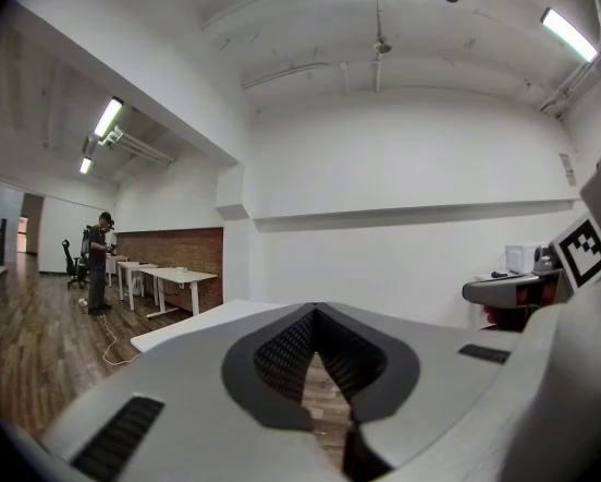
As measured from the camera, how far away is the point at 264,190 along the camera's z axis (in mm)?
1765

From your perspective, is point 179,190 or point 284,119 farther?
point 179,190

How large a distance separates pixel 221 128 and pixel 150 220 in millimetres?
2592

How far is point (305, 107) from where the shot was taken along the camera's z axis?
1.67 metres

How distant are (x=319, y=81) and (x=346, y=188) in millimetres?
1377

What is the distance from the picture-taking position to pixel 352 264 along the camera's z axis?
62.72 inches

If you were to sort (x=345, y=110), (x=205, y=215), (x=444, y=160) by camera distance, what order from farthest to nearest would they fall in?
(x=205, y=215) → (x=345, y=110) → (x=444, y=160)

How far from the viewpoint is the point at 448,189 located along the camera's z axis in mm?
1200

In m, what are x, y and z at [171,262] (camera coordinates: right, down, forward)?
(-2.199, 0.405, 2.415)

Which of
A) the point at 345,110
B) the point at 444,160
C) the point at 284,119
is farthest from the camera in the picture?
the point at 284,119

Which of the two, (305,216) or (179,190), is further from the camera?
(179,190)

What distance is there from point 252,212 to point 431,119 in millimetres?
2301

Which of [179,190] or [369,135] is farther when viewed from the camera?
[179,190]

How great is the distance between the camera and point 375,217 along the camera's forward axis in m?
1.54

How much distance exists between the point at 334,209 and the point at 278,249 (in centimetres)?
76.4

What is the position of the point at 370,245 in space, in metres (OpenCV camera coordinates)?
(0.690, 0.056, 1.547)

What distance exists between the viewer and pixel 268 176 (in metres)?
1.76

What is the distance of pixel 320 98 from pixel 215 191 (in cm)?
187.3

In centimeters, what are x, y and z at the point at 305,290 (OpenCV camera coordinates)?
(5.1, 52.7, 171.8)

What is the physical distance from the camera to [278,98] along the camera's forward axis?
1.68m

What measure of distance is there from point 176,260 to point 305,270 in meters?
2.19

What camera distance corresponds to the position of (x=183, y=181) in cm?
232.2

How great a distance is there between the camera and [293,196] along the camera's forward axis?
5.432ft
